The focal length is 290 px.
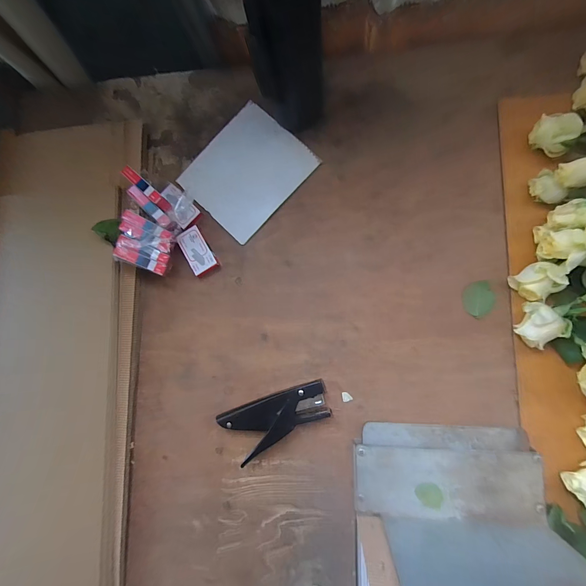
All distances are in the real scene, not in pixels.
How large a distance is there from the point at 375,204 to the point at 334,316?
0.571 feet

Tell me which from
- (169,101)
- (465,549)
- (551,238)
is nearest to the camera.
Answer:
(465,549)

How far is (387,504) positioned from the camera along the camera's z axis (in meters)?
0.363

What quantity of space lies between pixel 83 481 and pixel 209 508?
1.047 ft

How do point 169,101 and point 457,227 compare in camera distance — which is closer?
point 457,227

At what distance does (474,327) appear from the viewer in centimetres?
39.5

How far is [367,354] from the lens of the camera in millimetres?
410

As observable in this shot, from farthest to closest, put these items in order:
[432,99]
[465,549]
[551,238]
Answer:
[432,99], [551,238], [465,549]

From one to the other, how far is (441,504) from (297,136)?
20.97 inches

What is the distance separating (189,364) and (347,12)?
0.561 metres

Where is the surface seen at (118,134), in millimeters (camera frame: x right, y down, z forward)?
(-286, -258, 481)

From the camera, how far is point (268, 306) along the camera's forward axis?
1.428 ft

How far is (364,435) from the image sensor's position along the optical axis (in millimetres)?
381

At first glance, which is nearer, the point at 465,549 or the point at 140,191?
the point at 465,549

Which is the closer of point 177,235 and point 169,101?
point 177,235

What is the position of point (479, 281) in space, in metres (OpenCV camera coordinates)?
(0.254, -0.016, 0.401)

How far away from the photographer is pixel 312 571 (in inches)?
15.10

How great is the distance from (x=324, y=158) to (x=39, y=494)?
28.65 inches

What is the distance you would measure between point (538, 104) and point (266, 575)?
2.423ft

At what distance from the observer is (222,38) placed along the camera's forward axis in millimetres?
463

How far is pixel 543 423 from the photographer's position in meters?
0.375

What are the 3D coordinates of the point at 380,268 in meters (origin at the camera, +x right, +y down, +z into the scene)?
(0.126, -0.035, 0.422)

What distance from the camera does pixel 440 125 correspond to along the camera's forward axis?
16.84 inches
